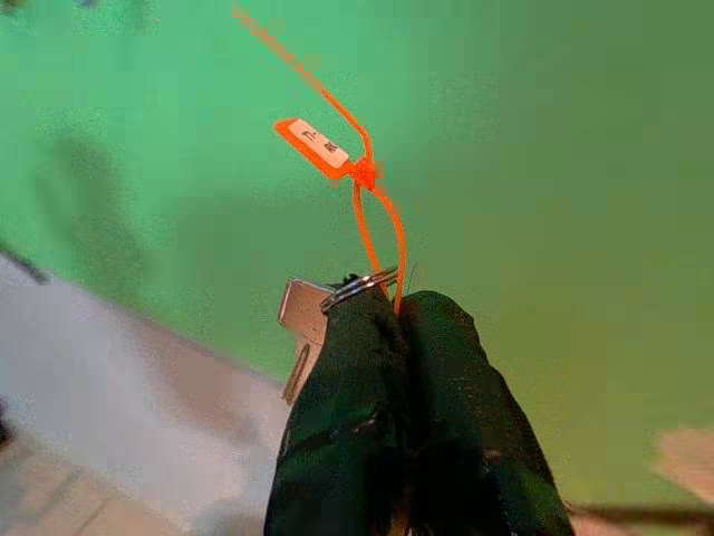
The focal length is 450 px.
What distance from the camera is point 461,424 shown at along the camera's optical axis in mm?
62

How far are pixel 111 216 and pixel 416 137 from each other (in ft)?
0.736

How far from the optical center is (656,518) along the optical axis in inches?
9.53

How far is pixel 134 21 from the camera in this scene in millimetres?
205

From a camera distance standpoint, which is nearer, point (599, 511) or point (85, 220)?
point (599, 511)

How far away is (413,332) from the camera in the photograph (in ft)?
0.269

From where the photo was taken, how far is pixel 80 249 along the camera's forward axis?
0.341m

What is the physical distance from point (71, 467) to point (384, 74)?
0.940 meters

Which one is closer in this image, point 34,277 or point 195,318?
point 195,318

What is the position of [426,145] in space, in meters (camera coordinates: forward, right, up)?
(0.177, 0.027, 0.046)

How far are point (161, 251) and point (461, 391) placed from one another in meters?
0.273

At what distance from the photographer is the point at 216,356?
344 mm

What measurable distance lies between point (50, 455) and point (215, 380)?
2.272 ft

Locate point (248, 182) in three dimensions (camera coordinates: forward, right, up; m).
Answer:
(0.229, -0.056, 0.041)

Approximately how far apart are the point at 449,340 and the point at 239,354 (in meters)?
0.276

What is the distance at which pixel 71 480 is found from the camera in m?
0.795

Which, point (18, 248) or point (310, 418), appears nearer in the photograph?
point (310, 418)

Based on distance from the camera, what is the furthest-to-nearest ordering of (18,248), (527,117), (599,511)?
(18,248)
(599,511)
(527,117)

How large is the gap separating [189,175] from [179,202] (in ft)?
0.078

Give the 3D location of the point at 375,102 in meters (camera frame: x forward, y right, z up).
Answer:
(0.176, 0.007, 0.063)

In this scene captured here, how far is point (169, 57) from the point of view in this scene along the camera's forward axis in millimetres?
208

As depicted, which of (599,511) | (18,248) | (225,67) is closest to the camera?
(225,67)

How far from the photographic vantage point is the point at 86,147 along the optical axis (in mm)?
270
